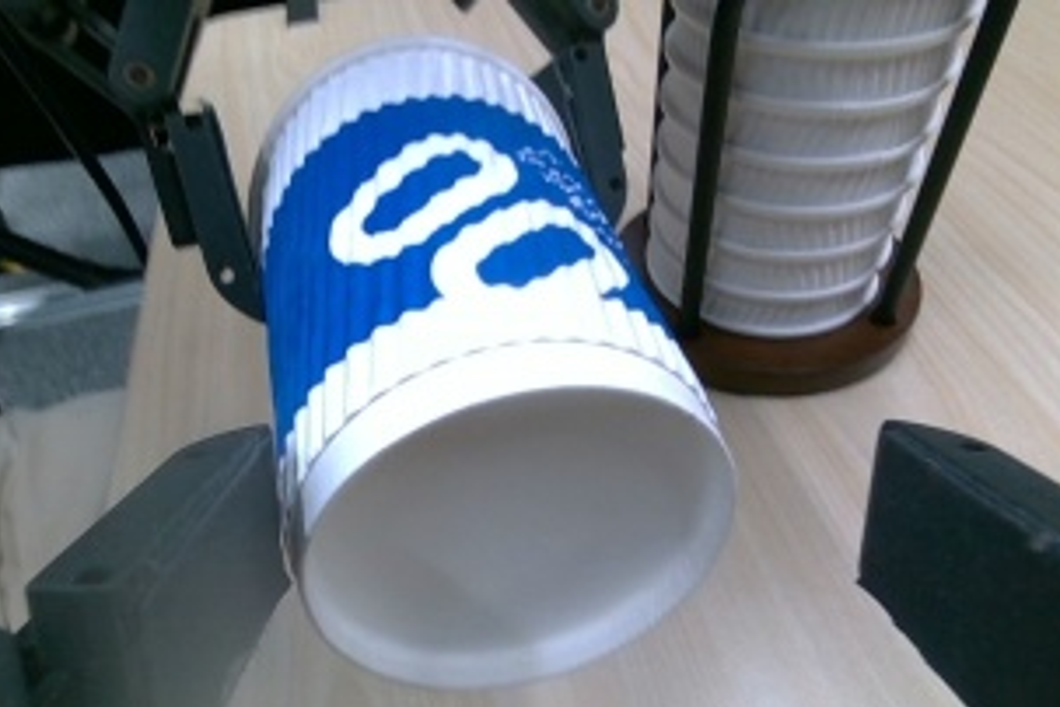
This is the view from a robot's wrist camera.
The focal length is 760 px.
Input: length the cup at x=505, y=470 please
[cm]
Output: 11.4cm
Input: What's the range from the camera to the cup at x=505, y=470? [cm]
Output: 9.6cm
